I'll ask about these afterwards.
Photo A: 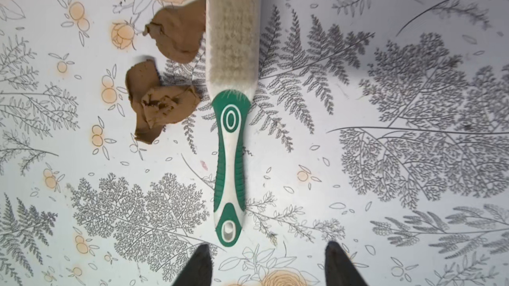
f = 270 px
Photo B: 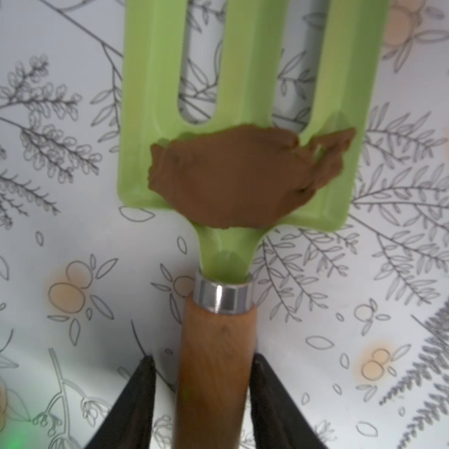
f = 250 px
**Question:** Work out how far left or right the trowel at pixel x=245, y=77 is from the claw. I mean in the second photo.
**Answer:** 1.2 cm right or so.

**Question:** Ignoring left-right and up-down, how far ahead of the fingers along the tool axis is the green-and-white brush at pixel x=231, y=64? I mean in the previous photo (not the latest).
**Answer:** 9.7 cm forward.

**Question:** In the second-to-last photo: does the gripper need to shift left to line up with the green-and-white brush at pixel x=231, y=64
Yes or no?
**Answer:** yes

